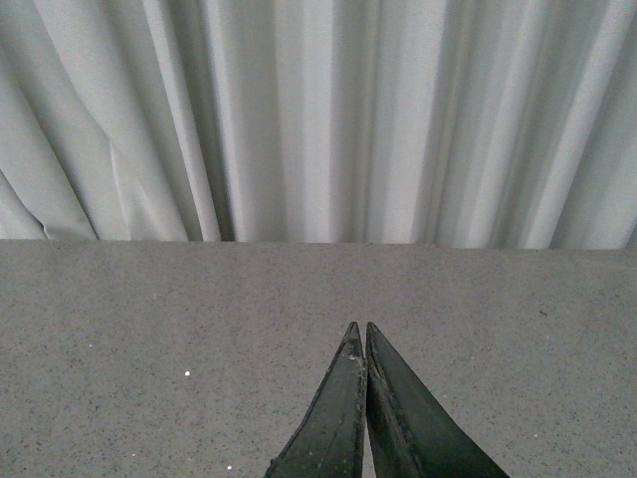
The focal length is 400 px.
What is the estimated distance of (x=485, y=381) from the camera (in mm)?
417

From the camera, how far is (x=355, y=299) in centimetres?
53.3

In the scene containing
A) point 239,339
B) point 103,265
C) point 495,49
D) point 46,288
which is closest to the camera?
point 239,339

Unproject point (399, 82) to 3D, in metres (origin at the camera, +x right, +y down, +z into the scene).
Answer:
(0.111, -0.222, 0.541)

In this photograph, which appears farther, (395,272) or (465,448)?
(395,272)

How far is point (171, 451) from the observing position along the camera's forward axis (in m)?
0.353

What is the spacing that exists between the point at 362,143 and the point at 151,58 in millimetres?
315

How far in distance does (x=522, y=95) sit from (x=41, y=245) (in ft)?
2.515

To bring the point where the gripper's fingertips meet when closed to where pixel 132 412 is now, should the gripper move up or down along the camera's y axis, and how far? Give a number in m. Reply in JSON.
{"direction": "down", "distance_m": 0.144}

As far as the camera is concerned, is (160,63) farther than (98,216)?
No

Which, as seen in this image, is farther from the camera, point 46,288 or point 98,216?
point 98,216

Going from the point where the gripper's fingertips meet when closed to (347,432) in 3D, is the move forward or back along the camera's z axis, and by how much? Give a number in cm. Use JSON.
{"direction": "back", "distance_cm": 3.6}

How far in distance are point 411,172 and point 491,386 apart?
0.319 meters

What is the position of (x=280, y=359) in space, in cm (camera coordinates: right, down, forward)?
(-4.3, 13.0, 44.3)

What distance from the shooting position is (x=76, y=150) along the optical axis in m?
0.595

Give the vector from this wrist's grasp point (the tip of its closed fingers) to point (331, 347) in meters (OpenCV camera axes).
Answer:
(0.007, 0.097, 0.360)

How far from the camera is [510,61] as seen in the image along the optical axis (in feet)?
1.656

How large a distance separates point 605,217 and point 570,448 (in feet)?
1.384

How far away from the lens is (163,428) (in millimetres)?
372

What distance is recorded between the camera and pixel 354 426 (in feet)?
0.216

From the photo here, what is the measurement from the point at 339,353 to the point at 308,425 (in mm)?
21

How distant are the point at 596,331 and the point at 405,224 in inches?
11.55

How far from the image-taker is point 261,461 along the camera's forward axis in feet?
1.135

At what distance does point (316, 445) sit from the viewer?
0.062m

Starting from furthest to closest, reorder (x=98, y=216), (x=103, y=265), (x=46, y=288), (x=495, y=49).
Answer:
(x=98, y=216) > (x=103, y=265) > (x=46, y=288) > (x=495, y=49)

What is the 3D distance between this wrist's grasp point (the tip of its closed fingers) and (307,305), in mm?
427

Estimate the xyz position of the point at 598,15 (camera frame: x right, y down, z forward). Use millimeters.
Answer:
(339, -277, 477)
